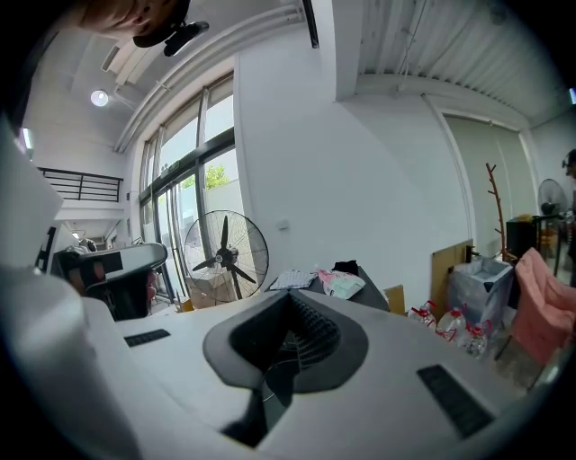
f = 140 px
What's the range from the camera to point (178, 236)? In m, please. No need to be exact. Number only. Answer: 2.57
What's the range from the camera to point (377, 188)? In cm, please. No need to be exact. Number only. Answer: 127
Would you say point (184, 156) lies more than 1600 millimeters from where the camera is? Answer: Yes
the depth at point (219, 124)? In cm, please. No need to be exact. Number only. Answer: 218
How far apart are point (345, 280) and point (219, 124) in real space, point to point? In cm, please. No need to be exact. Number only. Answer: 329
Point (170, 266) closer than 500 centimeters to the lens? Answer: Yes
